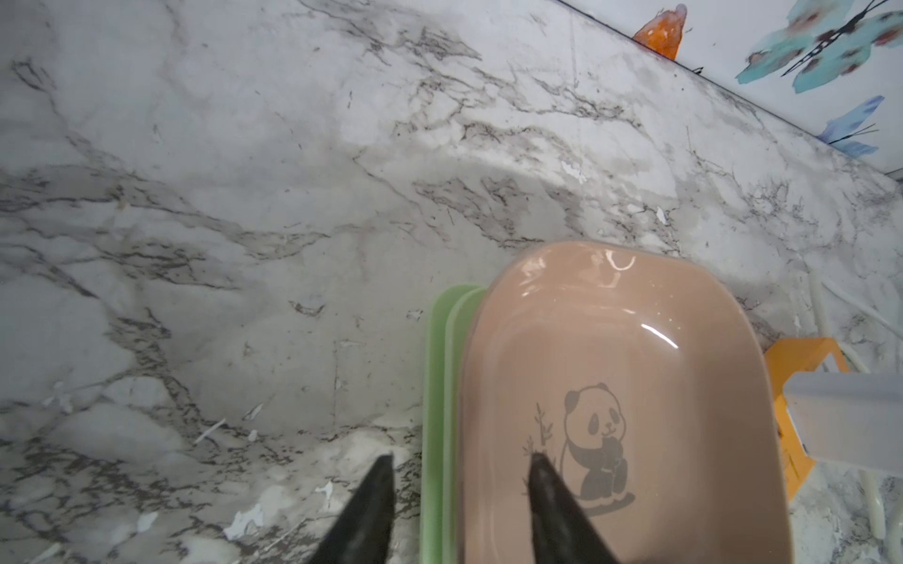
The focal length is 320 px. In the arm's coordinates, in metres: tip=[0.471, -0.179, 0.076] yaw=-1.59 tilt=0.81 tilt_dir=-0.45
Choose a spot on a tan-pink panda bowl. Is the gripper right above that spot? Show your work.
Tan-pink panda bowl: at (610, 351)
Going straight down, the gripper lands at: (407, 433)
Gap right in the image ~ 0.104 m
Gap up in the image ~ 0.036 m
Image right, in the arm's axes = (cos(yaw), sin(yaw)) = (cos(-1.59), sin(-1.59)) = (-0.019, -1.000)
Image up, in the arm's axes = (-sin(yaw), cos(yaw)) = (1.000, -0.019)
Move = gap right * image right + gap up * image up = 0.104 * (-0.019, -1.000) + 0.036 * (1.000, -0.019) = (0.034, -0.105) m
Target = tip + move = (0.471, -0.179) + (0.034, -0.105) = (0.505, -0.284) m
Length of the move = sqrt(0.034**2 + (-0.105)**2) = 0.110 m
Lined up (within 0.02 m)? 0.110 >= 0.02, so no
